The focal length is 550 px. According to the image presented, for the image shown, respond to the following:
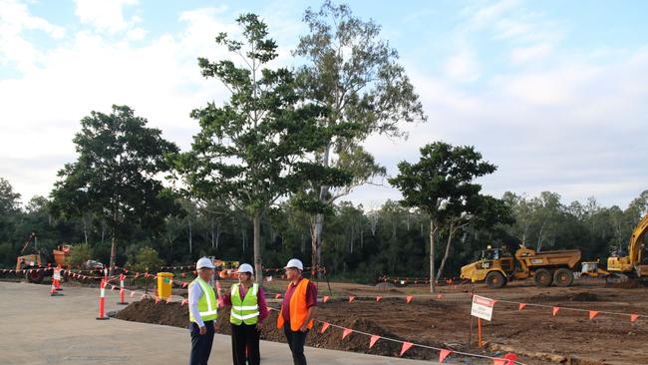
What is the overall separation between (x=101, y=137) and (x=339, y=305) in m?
16.2

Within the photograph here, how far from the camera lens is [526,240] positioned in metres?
75.1

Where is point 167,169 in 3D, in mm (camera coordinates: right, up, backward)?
(-8273, 714, -29047)

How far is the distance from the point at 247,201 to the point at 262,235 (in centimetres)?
4897

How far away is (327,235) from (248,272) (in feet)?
144

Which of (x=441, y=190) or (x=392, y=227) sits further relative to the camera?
(x=392, y=227)

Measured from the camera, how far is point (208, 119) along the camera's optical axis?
61.9ft

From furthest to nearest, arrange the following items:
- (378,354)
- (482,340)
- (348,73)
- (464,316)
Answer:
1. (348,73)
2. (464,316)
3. (482,340)
4. (378,354)

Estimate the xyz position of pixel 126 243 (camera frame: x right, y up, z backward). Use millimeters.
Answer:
(-18525, -5740, -51281)

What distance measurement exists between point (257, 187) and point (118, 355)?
1108 centimetres

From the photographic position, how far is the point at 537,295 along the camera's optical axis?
935 inches

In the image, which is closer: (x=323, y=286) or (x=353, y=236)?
(x=323, y=286)

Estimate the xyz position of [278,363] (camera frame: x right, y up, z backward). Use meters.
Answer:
(-0.67, -2.68, -8.11)

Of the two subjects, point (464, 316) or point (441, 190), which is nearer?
point (464, 316)

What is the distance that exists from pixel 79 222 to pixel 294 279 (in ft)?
183

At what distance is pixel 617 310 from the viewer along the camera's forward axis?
60.2 ft

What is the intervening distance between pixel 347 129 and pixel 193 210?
160ft

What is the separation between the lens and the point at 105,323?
12.5 metres

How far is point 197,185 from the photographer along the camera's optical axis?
18.8m

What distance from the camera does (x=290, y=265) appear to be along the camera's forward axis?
6695 mm

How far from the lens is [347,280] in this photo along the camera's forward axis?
162ft

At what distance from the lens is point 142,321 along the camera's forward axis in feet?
42.5

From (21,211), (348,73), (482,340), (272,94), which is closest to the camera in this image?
(482,340)
